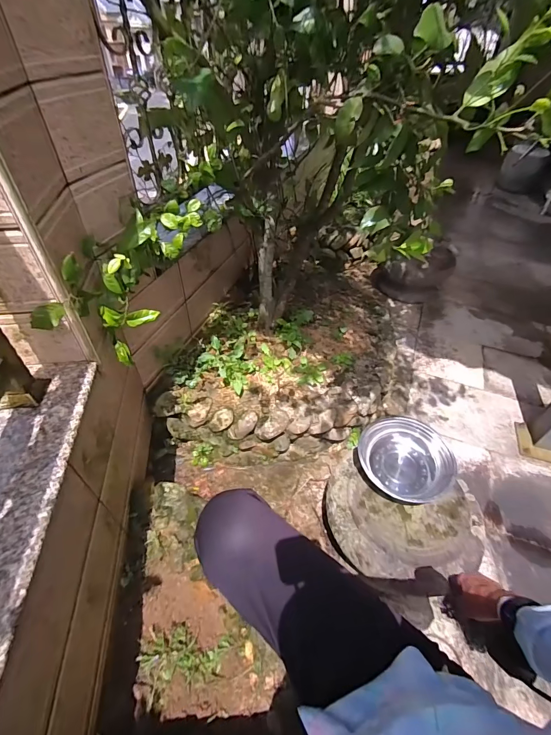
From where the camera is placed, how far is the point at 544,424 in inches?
52.68

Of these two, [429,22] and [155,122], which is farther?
[155,122]

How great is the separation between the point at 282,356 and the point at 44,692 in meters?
1.015

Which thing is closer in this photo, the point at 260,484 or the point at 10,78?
the point at 10,78

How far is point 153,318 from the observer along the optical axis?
73.9 centimetres

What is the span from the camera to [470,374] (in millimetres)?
1648

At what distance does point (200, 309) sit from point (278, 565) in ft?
3.568

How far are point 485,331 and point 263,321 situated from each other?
4.327ft

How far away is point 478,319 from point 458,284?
0.237 meters

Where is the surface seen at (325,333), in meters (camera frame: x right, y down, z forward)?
(0.203, -0.138, 1.414)

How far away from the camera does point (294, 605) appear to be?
0.416 metres

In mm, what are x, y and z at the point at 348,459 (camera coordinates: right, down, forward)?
(215, 269, 1024)

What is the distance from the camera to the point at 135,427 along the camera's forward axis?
101.7 centimetres

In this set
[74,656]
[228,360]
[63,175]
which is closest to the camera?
[74,656]

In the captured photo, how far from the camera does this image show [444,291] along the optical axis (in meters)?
2.110

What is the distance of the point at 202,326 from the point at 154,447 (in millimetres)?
494

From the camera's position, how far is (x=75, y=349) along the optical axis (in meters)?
0.713

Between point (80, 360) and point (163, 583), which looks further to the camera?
point (163, 583)

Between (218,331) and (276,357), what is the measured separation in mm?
274

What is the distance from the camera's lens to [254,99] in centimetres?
88.3

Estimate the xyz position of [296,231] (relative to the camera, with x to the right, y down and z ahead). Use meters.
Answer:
(0.074, -0.476, 1.229)

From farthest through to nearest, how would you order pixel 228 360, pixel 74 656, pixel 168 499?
pixel 228 360, pixel 168 499, pixel 74 656

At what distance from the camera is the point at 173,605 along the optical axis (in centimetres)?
82.9
